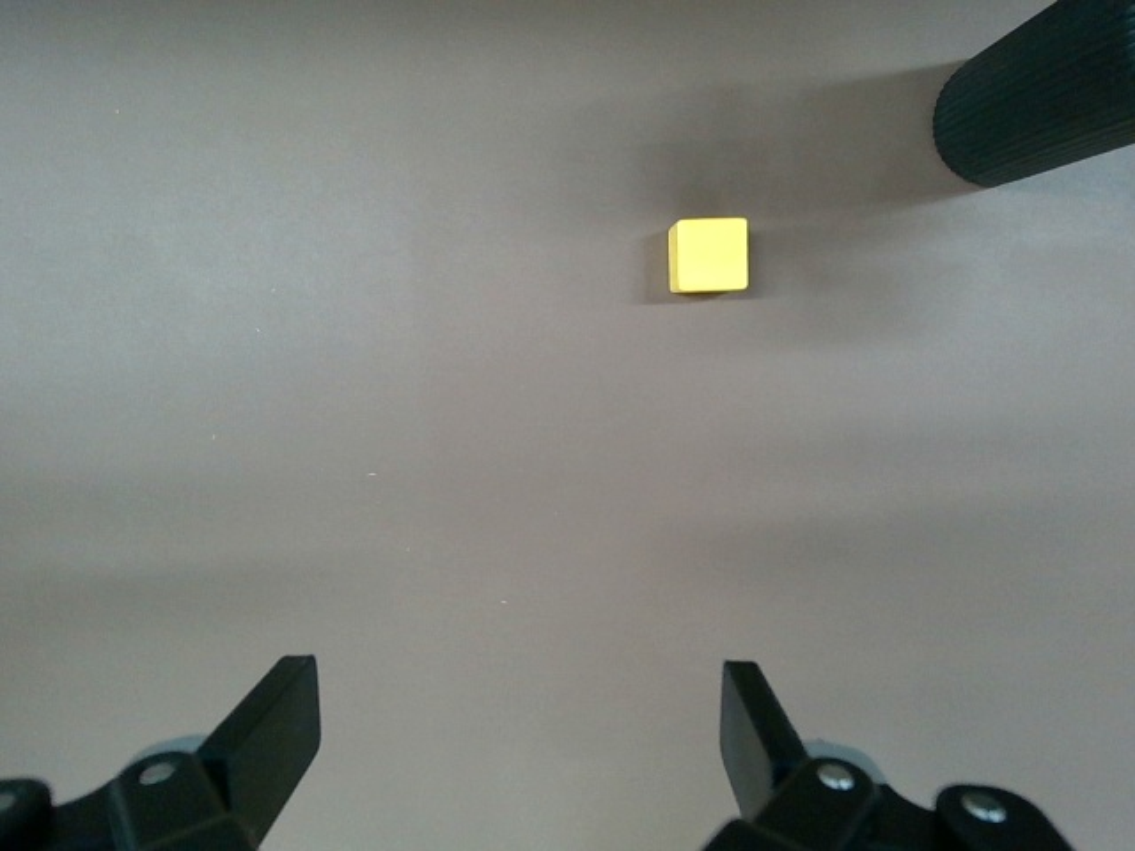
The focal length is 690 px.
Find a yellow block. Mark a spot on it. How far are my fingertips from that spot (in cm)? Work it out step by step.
Where the fingertips would meet: at (526, 678), depth ≈ 16.4 cm
Yellow block: at (706, 247), depth ≈ 47.9 cm
Ahead = object depth - fingertip depth = 47.9 - 16.4 = 31.5 cm
Right of the fingertips ≈ 10.5 cm
Down from the fingertips ≈ -18.6 cm
Total distance = √(ahead² + right² + down²) = √(31.5² + 10.5² + (-18.6)²) = 38.1 cm
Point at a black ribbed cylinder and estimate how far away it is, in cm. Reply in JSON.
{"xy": [1041, 101], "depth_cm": 39.8}
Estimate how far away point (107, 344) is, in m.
0.545
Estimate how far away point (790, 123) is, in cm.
51.7
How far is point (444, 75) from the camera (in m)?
0.512
